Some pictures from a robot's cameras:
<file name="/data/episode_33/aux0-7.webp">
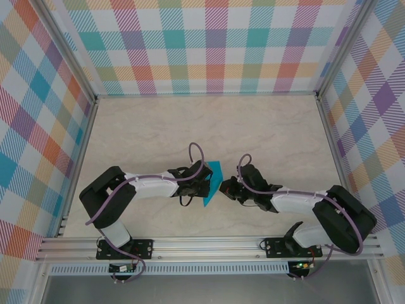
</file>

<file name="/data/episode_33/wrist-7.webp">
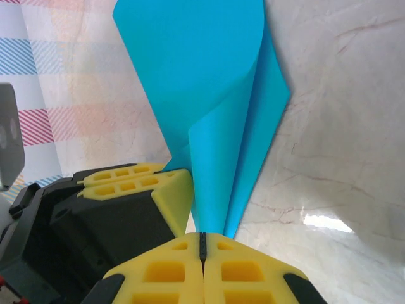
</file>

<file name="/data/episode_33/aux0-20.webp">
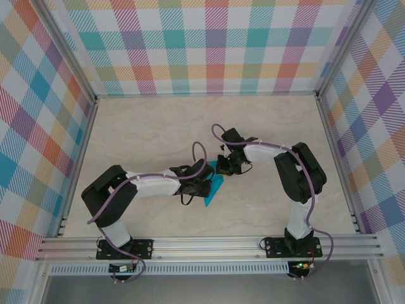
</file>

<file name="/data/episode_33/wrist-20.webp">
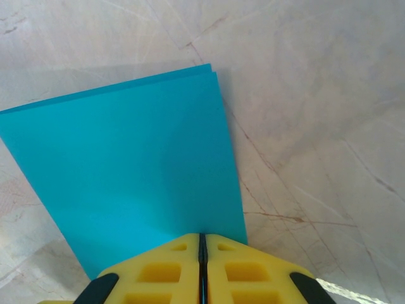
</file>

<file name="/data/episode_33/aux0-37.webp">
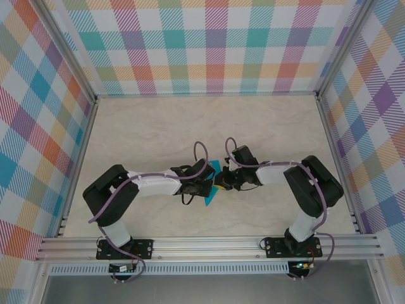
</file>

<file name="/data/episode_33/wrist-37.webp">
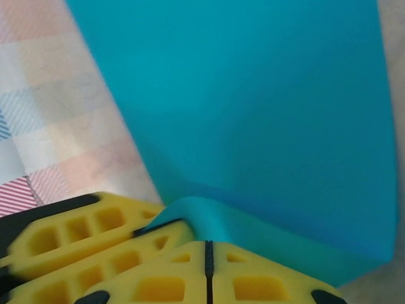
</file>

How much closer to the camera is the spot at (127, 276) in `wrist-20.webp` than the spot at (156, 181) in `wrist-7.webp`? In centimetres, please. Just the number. 7.9
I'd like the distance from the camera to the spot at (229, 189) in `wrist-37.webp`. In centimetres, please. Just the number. 10.3
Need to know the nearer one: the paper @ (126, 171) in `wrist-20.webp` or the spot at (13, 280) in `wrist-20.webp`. paper @ (126, 171) in `wrist-20.webp`
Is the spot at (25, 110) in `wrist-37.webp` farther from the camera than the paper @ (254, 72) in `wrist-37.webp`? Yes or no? Yes.
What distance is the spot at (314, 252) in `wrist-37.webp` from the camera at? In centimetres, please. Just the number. 8.2
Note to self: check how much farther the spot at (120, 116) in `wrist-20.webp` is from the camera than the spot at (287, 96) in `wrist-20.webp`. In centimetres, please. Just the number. 2.2
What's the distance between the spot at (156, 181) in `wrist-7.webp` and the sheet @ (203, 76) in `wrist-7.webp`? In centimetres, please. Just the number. 6.3
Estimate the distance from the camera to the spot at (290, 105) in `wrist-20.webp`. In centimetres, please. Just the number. 6.1
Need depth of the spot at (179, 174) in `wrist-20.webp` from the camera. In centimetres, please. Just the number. 8.3
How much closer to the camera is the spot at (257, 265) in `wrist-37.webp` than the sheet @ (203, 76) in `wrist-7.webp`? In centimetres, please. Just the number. 5.9
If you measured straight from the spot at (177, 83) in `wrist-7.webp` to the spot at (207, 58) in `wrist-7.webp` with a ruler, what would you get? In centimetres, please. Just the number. 2.9
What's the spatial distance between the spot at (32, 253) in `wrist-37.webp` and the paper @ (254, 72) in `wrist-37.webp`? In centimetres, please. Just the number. 9.6
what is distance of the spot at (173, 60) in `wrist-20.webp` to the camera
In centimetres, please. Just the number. 7.1
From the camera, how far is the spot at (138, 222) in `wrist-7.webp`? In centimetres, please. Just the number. 12.3
